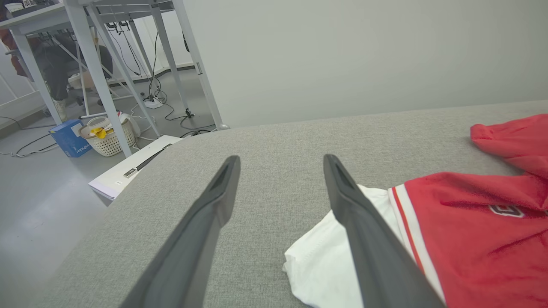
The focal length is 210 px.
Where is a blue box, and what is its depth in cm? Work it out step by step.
Pixel: (75, 146)
Edge pixels: (63, 123), (80, 155)
Span in the image = √((80 - 63)² + (155 - 123)²) = 36 px
True span ≈ 19.4 cm
Distance from the camera = focal length × true span / span in the image = 210 × 19.4 / 36 = 113.2 cm
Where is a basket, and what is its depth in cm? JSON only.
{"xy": [107, 146], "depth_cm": 105.0}
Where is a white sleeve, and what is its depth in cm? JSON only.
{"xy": [318, 268], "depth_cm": 16.8}
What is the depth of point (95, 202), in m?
0.83
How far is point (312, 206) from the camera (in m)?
0.22
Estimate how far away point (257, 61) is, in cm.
55.6
